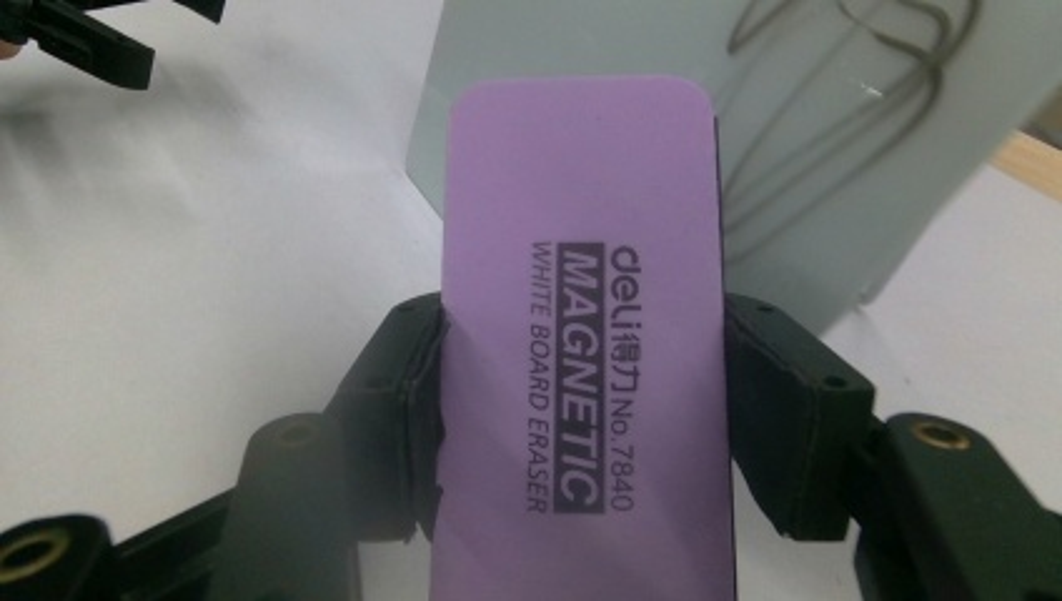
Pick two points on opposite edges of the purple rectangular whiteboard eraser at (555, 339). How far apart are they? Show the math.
Physical size ≈ 4.3 cm
Opposite edges: (447, 339), (722, 339)
Size in the image = 722 - 447 = 275 px
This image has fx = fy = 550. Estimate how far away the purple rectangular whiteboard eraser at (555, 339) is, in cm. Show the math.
Depth = focal length * physical size / size in the image = 550 * 4.3 / 275 = 8.6 cm
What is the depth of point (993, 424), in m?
0.213
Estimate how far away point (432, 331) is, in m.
0.085
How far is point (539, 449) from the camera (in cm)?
8.2
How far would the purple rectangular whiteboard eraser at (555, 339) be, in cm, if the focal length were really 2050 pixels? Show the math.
Depth = focal length * physical size / size in the image = 2050 * 4.3 / 275 = 32.1 cm
